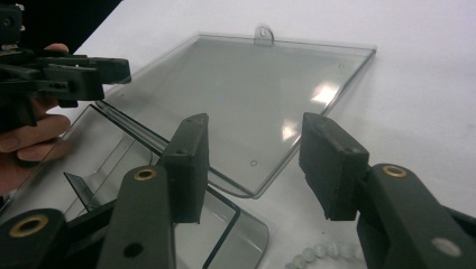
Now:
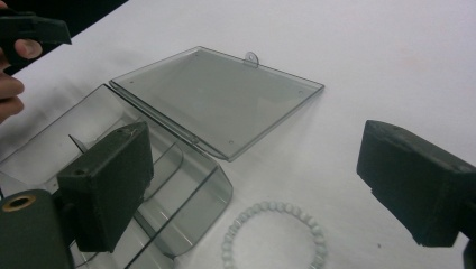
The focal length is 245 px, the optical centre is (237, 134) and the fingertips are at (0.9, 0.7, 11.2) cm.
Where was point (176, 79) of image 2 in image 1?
[177, 79]
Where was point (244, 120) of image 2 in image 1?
[267, 121]
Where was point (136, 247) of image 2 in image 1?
out of view
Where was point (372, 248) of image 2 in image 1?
out of view
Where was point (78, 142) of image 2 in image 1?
[72, 180]
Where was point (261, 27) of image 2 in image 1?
out of view
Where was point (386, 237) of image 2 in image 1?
out of view
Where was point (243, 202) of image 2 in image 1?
[286, 244]
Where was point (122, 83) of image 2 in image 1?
[112, 99]
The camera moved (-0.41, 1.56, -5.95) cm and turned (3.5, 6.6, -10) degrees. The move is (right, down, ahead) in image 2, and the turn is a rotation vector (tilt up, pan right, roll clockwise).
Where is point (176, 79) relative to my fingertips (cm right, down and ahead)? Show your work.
In image 1: (177, 79)
Lens distortion: small
Corrected for the turn = (177, 79) rotated by (-3.5, -6.6, 10) degrees = (157, 81)
Disparity in x = 157 - 176 = -19 px
Pixels from centre = 157 - 237 = -80 px
Depth = (focal length · move right - pixels from centre · move ahead) / disparity = (245 · (-0.41) - (-80) · (-5.95)) / (-19) = (-100.45 - 476) / (-19) = -576.45 / (-19) = 30.3 cm
Right of the camera = (x - centre x) · depth / focal length = (176 - 237) · 30.3 / 245 = -7.5 cm
Down from the camera = (y - centre y) · depth / focal length = (79 - 134) · 30.3 / 245 = -6.8 cm
Offset = (right, down, depth) - fingertips = (-7.5, -6.8, 30.3) - (0.9, 0.7, 11.2) = (-8.4, -7.5, 19.1) cm
Is that point where the fingertips would close? no
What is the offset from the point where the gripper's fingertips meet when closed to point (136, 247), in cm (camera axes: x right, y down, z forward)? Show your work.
In image 1: out of view, so can't triangulate
Estimated depth ≈ 17.9 cm
Right of the camera = (x - centre x) · depth / focal length = (136 - 237) · 17.9 / 245 = -7.4 cm
Down from the camera = (y - centre y) · depth / focal length = (247 - 134) · 17.9 / 245 = 8.3 cm
Offset = (right, down, depth) - fingertips = (-7.4, 8.3, 17.9) - (0.9, 0.7, 11.2) = (-8.3, 7.6, 6.7) cm
Is that point where the fingertips would close? no
